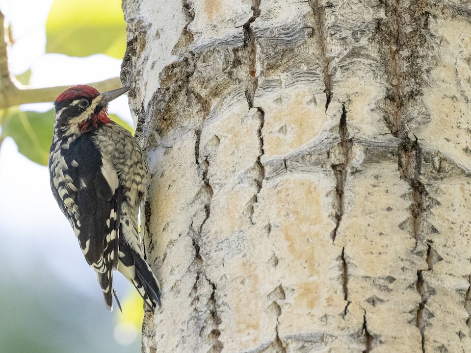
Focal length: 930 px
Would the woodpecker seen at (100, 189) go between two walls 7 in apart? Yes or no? yes
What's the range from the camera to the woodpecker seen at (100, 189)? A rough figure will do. 28 in
